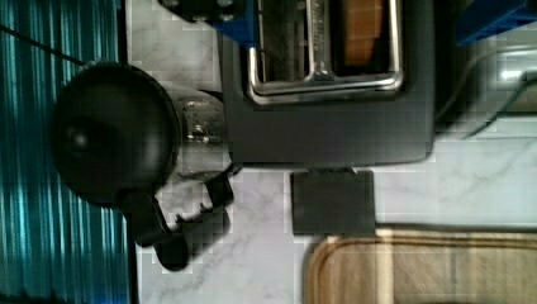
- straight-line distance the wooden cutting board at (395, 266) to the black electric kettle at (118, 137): 30 cm
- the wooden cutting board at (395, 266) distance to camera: 40 cm
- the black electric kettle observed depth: 25 cm
